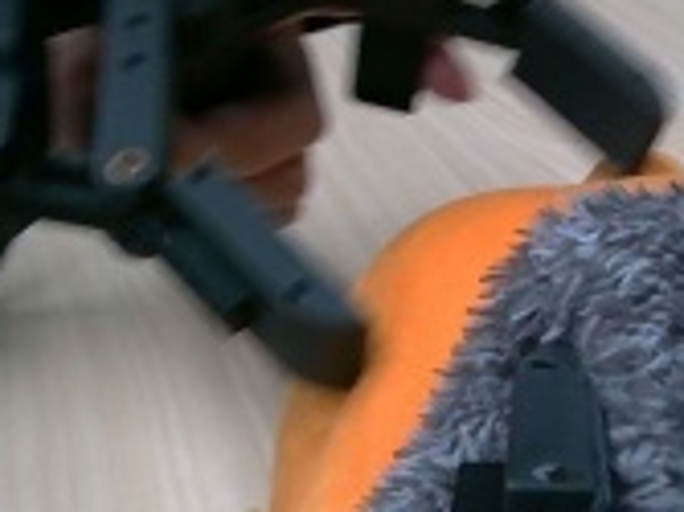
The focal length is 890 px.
Which is nearer to us in this shot, the spot at (337, 370) or the spot at (206, 30)?
spot at (337, 370)
Looking at this photo, what's the depth of the spot at (522, 354) in millimetres? Number only.
100
The spot at (112, 178) is how far from the spot at (337, 370) in millimetres? Number only.
49
